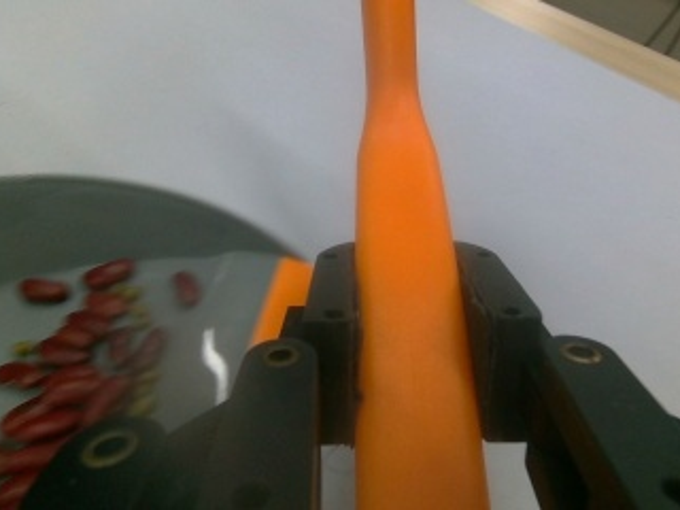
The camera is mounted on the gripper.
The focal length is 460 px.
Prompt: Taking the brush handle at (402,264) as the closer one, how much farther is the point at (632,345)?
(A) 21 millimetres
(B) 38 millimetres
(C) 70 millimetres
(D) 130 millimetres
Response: C

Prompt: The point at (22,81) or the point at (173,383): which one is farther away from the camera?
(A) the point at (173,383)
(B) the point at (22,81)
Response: B

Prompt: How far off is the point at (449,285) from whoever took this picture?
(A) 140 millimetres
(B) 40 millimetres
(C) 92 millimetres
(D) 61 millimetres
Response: C

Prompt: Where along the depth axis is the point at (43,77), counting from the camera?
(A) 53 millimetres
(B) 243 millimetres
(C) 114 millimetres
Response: B

